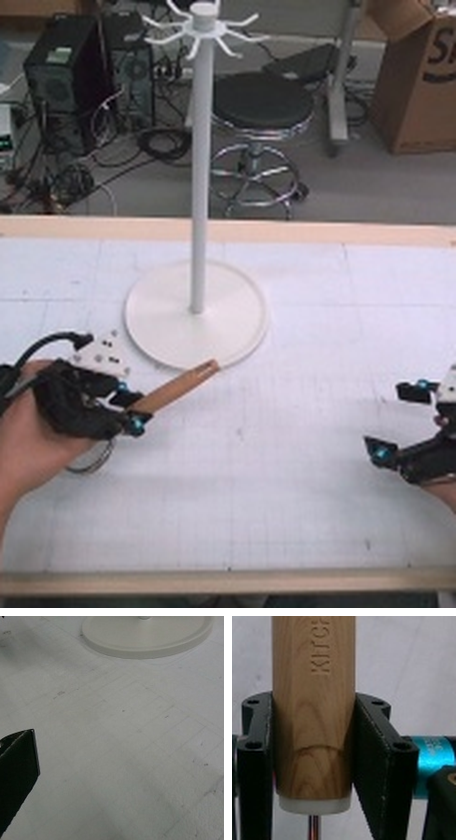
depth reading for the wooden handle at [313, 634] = 0.095 meters.
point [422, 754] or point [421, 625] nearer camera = Point [422, 754].
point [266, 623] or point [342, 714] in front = Point [342, 714].
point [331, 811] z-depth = 0.101 meters.
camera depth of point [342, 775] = 0.103 meters.
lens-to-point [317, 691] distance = 0.097 meters.
